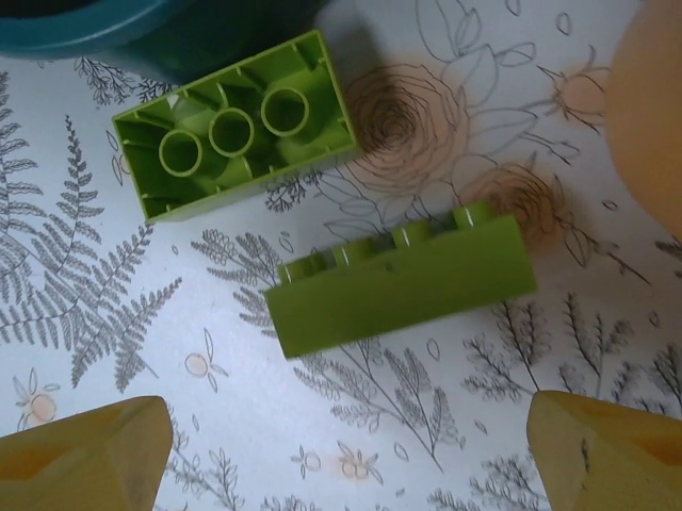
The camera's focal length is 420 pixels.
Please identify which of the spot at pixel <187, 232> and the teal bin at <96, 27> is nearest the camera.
the teal bin at <96, 27>
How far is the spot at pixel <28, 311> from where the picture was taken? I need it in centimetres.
15 cm
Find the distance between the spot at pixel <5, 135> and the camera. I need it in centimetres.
15 cm
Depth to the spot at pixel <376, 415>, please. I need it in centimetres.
14 cm
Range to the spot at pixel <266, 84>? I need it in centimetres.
12 cm
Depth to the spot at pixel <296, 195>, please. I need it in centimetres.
13 cm
